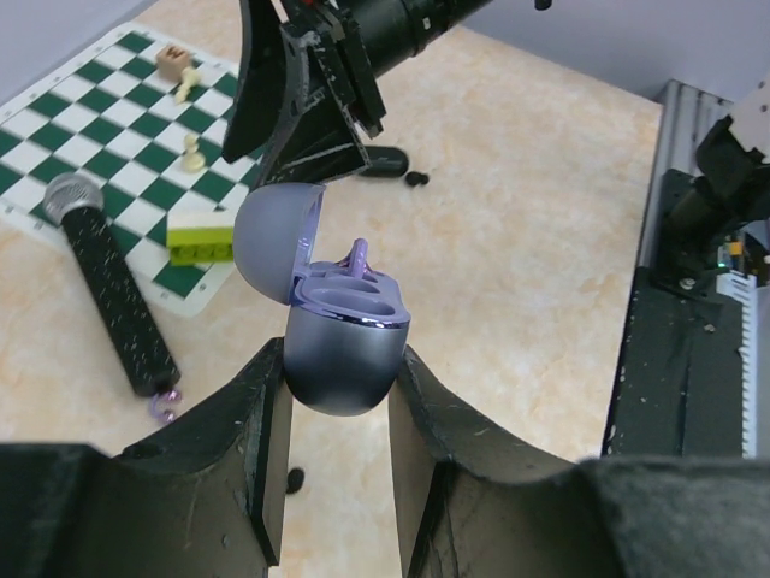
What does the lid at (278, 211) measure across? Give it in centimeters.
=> 1.7 cm
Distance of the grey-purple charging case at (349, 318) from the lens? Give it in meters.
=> 0.106 m
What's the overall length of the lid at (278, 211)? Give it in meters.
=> 0.024 m
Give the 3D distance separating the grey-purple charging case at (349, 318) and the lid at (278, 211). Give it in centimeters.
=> 2.7 cm
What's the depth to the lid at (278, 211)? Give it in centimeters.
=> 10.9 cm
